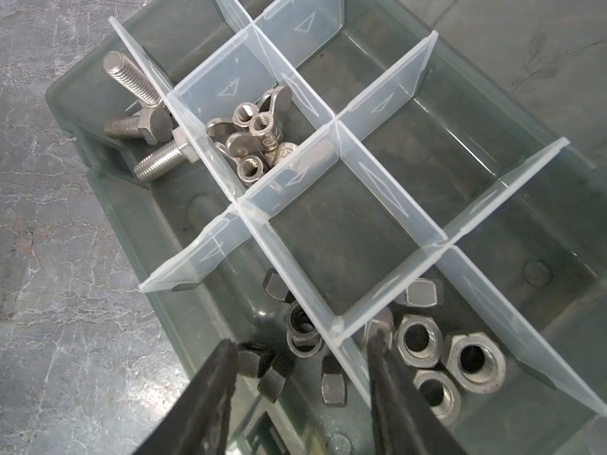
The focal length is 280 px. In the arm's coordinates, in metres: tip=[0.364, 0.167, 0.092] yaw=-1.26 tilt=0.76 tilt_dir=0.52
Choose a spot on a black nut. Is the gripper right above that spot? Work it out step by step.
Black nut: pixel (273, 381)
Spot straight below the gripper: (318, 329)
Gap right in the image ≈ -0.022 m
Gap up in the image ≈ -0.021 m
Image right, in the arm's axes = (cos(yaw), sin(yaw)) = (cos(-1.26), sin(-1.26)) = (0.306, -0.952)
Image up, in the arm's axes = (-sin(yaw), cos(yaw)) = (0.952, 0.306)
Move = gap right * image right + gap up * image up = -0.022 * (0.306, -0.952) + (-0.021) * (0.952, 0.306) = (-0.027, 0.015) m
New position = tip + move = (0.364, 0.167) + (-0.027, 0.015) = (0.337, 0.182) m
Length of the move = sqrt((-0.027)^2 + 0.015^2) = 0.031 m
Lined up (within 0.02 m)? 0.031 >= 0.02, so no
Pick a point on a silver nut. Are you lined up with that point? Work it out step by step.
Silver nut: pixel (472, 357)
Spot straight below the gripper: (318, 329)
Gap right in the image ≈ 0.079 m
Gap up in the image ≈ -0.010 m
Image right, in the arm's axes = (cos(yaw), sin(yaw)) = (cos(-1.26), sin(-1.26)) = (0.306, -0.952)
Image up, in the arm's axes = (-sin(yaw), cos(yaw)) = (0.952, 0.306)
Move = gap right * image right + gap up * image up = 0.079 * (0.306, -0.952) + (-0.010) * (0.952, 0.306) = (0.015, -0.078) m
New position = tip + move = (0.364, 0.167) + (0.015, -0.078) = (0.379, 0.089) m
Length of the move = sqrt(0.015^2 + (-0.078)^2) = 0.079 m
Lined up (within 0.02 m)? 0.079 >= 0.02, so no
